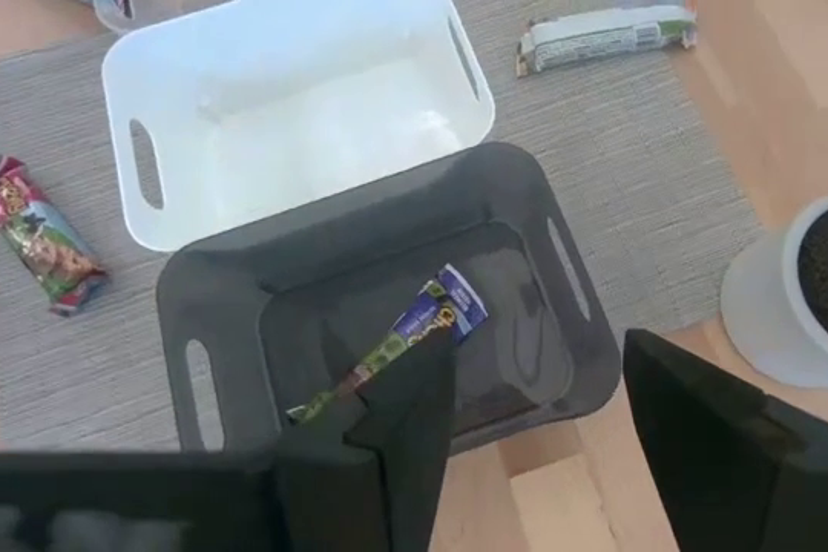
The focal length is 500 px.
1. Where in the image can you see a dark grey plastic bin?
[210, 307]
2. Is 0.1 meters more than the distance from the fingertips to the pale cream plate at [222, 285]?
No pale cream plate in view, so I can't say.
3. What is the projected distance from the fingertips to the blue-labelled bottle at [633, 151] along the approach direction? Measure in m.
I can't tell, because I don't see any blue-labelled bottle.
